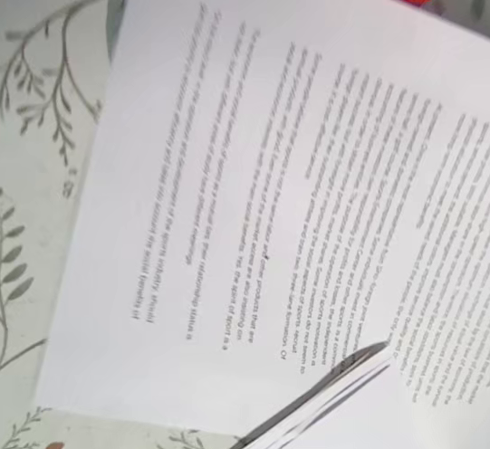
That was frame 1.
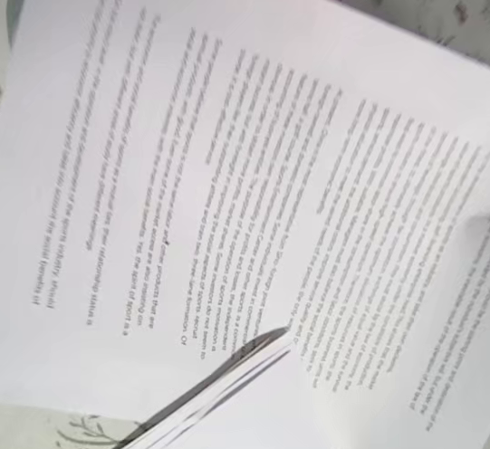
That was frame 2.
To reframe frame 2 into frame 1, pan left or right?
left
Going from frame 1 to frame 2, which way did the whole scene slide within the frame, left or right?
left
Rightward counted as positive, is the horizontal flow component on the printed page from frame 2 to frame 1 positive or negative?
positive
